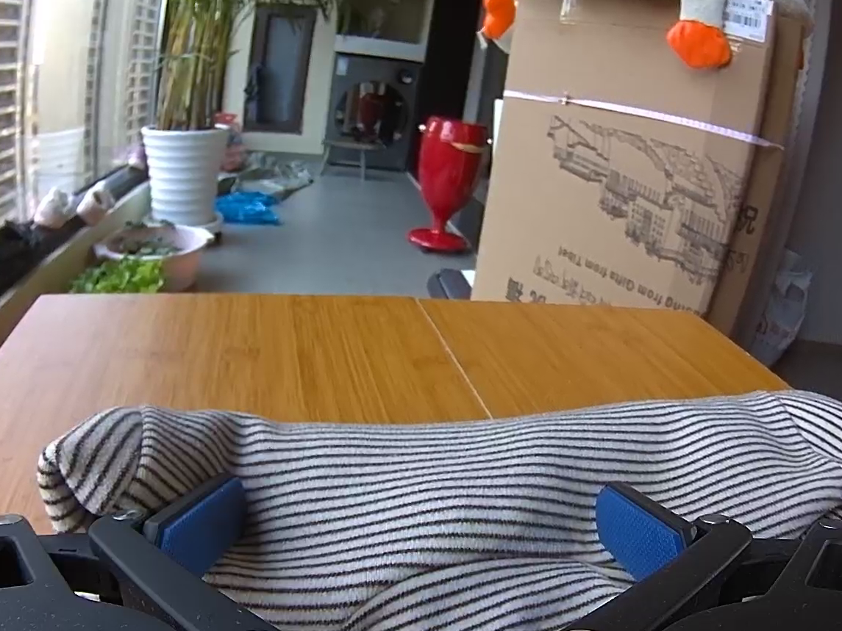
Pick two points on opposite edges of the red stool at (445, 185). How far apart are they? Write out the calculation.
True size ≈ 21.8 cm
Opposite edges: (418, 181), (473, 189)
Apparent size = √((473 − 418)² + (189 − 181)²) = 56 px
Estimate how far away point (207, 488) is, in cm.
12.0
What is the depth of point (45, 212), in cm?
118.6
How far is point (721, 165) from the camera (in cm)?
62.5
